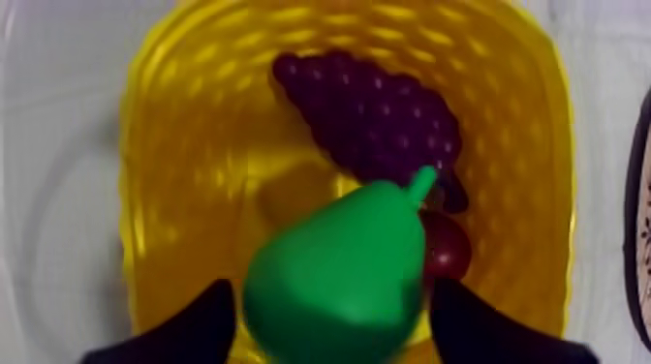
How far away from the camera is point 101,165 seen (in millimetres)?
256

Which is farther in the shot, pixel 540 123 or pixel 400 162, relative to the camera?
pixel 400 162

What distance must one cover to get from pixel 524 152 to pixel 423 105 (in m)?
0.065

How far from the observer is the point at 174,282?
169 mm

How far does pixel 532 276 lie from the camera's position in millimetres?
156

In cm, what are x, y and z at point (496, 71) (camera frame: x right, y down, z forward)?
(8.4, -5.6, 16.5)

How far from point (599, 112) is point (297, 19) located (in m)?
0.237

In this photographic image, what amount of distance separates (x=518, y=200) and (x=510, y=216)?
0.034ft

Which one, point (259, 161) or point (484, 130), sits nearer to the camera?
point (484, 130)

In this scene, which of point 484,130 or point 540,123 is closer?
point 540,123

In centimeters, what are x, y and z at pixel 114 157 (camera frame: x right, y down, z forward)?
(-16.1, -2.2, 25.5)

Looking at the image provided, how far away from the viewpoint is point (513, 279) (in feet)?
0.555

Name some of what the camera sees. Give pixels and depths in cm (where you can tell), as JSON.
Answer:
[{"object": "green pear", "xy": [334, 281]}, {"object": "small red fruit", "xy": [448, 247], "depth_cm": 20.3}, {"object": "yellow basket", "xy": [195, 173], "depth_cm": 19.7}]

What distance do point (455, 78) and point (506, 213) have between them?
7.7 centimetres

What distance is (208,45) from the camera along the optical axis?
0.568 ft

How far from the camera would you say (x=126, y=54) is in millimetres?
251

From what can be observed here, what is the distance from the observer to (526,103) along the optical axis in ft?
0.513

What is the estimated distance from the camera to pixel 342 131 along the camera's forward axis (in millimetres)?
207
